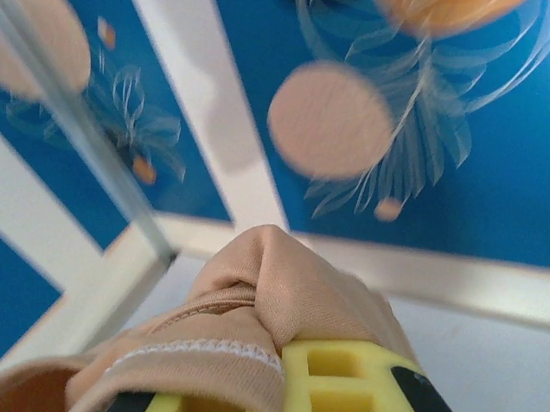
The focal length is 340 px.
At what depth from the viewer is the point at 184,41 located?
46.5cm

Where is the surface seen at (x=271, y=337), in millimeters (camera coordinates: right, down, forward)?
(-1, 29, 74)

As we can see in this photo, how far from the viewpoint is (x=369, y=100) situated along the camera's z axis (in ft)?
1.348

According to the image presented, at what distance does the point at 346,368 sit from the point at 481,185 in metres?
0.432

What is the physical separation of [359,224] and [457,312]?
23.7 cm

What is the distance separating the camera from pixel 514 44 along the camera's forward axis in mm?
316

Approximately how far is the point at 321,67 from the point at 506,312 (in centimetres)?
49.0

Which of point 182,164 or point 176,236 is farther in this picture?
point 176,236

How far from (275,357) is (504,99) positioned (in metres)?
0.396

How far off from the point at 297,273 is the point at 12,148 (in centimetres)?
69.4

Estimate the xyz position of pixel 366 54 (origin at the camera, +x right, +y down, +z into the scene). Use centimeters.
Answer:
(10.2, -16.9, 37.8)

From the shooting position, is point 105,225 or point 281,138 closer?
point 281,138

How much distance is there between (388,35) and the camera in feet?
1.167

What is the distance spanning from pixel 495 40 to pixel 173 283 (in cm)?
75.3

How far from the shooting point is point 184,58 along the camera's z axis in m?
0.485

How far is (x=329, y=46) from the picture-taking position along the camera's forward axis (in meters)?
0.389

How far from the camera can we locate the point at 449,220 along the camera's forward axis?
480 millimetres

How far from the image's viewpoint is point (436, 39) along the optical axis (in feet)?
1.114

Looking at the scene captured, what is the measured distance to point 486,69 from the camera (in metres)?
0.339

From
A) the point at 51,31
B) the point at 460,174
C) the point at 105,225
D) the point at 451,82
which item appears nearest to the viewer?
the point at 451,82

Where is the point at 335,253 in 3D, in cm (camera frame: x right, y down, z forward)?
(11.4, 8.9, 63.6)

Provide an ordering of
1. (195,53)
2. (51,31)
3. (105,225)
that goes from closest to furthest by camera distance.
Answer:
1. (195,53)
2. (51,31)
3. (105,225)

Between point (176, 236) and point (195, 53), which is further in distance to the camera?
point (176, 236)
